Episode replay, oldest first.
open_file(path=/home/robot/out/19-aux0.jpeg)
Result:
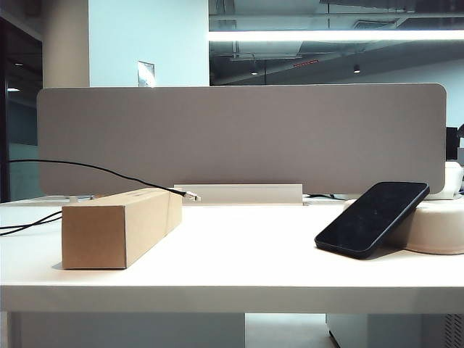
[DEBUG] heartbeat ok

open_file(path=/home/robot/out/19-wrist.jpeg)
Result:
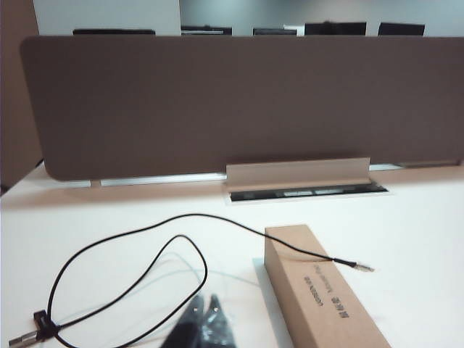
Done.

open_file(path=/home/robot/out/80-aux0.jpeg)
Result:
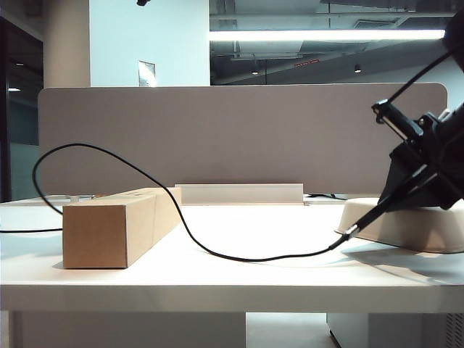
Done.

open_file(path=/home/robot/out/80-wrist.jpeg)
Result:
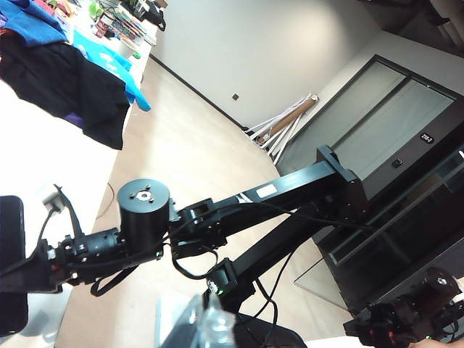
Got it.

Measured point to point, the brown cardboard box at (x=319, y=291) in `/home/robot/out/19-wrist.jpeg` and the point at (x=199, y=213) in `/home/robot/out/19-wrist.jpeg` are 14.2 in apart.
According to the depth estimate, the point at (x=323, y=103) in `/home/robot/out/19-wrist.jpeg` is 31.4 in from the camera.
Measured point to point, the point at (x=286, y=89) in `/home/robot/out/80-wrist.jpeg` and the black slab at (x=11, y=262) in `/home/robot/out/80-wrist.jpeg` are 194.7 in apart.
